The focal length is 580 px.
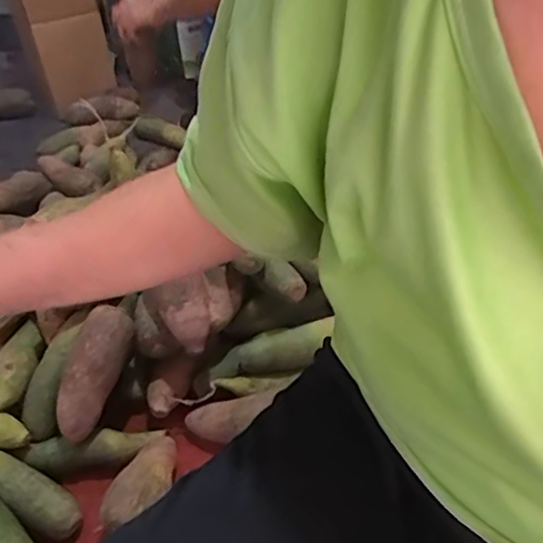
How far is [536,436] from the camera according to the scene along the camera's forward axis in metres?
0.226

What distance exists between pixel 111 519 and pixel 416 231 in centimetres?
58.5

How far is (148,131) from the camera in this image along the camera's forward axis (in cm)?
143.9

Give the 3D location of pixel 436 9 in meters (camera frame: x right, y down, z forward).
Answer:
(0.057, -0.091, 0.203)

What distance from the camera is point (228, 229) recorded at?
0.400 m

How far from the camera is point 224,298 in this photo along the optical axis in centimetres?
85.8

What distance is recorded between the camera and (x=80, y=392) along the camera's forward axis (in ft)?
2.481

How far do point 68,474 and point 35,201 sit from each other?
656mm

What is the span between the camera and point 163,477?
72.4cm

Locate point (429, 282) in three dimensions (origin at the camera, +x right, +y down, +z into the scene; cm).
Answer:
(6.3, 0.4, 23.3)

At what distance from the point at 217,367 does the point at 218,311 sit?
0.088 metres

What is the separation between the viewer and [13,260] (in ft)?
1.135

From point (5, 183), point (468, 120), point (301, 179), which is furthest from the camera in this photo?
point (5, 183)

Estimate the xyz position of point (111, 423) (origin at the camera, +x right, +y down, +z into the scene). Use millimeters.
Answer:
(-230, 218, 837)

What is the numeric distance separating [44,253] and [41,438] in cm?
51.5

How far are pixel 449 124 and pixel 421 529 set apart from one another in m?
0.248

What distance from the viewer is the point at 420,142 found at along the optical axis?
21.6cm

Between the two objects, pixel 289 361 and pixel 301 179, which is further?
pixel 289 361

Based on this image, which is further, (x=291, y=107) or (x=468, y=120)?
(x=291, y=107)

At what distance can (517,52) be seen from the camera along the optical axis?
7.46 inches

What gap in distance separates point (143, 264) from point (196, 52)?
4.339 ft

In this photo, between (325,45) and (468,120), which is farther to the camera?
(325,45)

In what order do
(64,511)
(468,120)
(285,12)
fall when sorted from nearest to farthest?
(468,120), (285,12), (64,511)
